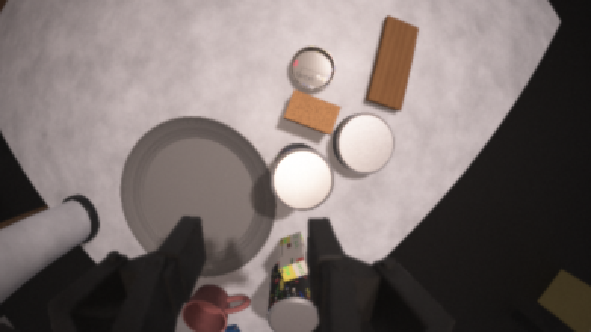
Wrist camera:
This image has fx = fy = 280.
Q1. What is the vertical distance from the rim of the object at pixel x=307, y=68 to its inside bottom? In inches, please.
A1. around 0.4 inches

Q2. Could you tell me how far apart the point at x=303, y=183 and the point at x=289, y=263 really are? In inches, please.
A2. around 4.3 inches

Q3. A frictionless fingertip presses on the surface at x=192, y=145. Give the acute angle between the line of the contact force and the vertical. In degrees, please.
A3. around 2°

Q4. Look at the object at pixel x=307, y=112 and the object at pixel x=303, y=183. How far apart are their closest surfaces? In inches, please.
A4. around 0.9 inches

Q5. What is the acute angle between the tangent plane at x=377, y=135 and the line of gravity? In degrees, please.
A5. around 90°

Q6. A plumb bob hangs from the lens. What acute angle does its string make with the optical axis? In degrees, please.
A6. around 8°

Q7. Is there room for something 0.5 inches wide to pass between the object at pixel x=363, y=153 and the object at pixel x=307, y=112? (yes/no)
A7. no

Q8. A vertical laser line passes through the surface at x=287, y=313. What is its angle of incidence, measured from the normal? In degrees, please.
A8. around 0°

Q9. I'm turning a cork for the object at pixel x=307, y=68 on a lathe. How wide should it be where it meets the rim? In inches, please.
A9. around 2.4 inches

